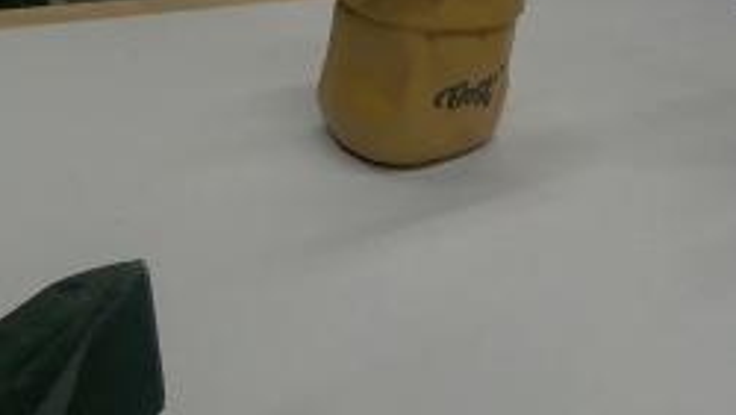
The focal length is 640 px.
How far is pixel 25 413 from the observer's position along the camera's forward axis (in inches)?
2.48

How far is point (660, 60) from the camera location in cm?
41.4

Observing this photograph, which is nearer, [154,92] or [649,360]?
[649,360]

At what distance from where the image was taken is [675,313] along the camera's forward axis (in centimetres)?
20.7

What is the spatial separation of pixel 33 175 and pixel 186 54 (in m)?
0.136

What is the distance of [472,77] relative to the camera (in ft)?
0.857

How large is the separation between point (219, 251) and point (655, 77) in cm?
29.6

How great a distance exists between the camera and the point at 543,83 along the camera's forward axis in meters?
0.367

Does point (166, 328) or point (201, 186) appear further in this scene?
point (201, 186)

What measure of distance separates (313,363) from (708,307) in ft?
0.448

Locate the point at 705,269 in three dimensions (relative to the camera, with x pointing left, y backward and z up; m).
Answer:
(-0.126, -0.229, -0.023)

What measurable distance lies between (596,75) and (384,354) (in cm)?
26.8

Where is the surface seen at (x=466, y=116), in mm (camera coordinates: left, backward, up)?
(-42, -270, 38)

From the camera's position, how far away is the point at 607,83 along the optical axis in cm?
37.3

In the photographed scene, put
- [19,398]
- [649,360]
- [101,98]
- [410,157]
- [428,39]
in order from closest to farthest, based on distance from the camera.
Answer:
1. [19,398]
2. [649,360]
3. [428,39]
4. [410,157]
5. [101,98]

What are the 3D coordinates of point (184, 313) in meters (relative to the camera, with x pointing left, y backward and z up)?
(0.055, -0.195, -0.032)

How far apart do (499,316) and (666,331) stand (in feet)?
0.182

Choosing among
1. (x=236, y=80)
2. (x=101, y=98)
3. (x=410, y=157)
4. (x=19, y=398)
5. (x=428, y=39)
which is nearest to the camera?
(x=19, y=398)

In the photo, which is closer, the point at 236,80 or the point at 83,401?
the point at 83,401

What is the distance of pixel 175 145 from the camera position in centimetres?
28.1

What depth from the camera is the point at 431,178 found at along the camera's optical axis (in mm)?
272

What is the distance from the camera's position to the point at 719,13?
515mm

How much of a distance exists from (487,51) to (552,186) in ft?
0.207
